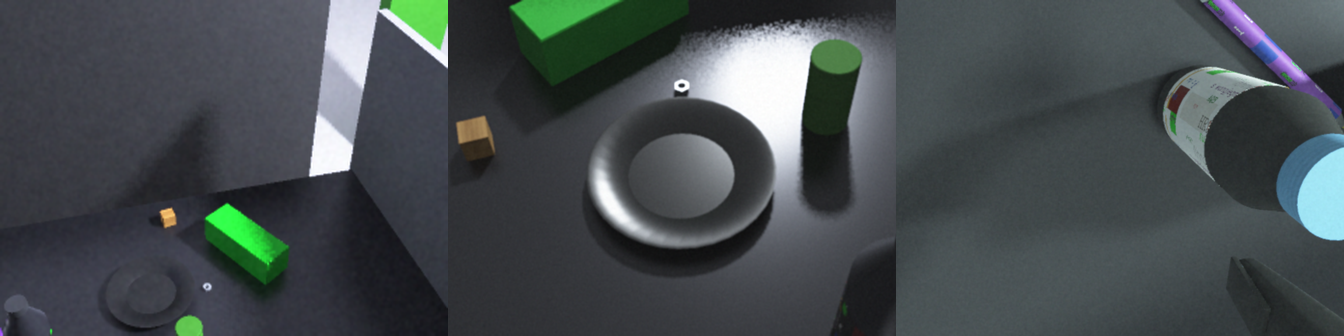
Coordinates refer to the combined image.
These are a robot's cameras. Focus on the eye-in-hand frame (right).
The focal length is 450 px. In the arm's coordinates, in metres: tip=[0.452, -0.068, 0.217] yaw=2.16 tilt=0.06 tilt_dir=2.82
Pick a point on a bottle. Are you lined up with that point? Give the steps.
Bottle: at (1277, 151)
Where the gripper would land: (1041, 139)
Error right in the picture ≈ 0.079 m
Error up in the picture ≈ 0.027 m (as if seen from straight overhead; perspective puts the point's pixel below the landing spot)
Picture right, in the arm's axes = (cos(yaw), sin(yaw)) = (cos(2.16), sin(2.16)) = (-0.556, 0.831)
Picture up, in the arm's axes = (-sin(yaw), cos(yaw)) = (-0.831, -0.556)
Move = error right * picture right + error up * picture up = 0.079 * (-0.556, 0.831) + 0.027 * (-0.831, -0.556) = (-0.066, 0.051) m
Goal = tip + move = (0.452, -0.068) + (-0.066, 0.051) = (0.386, -0.017) m
Distance to move = sqrt((-0.066)^2 + 0.051^2) = 0.083 m
Lined up (within 0.02 m)? 0.083 >= 0.02, so no
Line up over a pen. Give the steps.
Pen: at (1270, 53)
Where the gripper would land: (1041, 139)
Error right in the picture ≈ 0.126 m
Error up in the picture ≈ 0.049 m
Picture right, in the arm's axes = (cos(yaw), sin(yaw)) = (cos(2.16), sin(2.16)) = (-0.556, 0.831)
Picture up, in the arm's axes = (-sin(yaw), cos(yaw)) = (-0.831, -0.556)
Move = error right * picture right + error up * picture up = 0.126 * (-0.556, 0.831) + 0.049 * (-0.831, -0.556) = (-0.111, 0.077) m
Goal = tip + move = (0.452, -0.068) + (-0.111, 0.077) = (0.341, 0.009) m
Distance to move = sqrt((-0.111)^2 + 0.077^2) = 0.135 m
Lined up to begin with (within 0.02 m)? 0.135 >= 0.02, so no
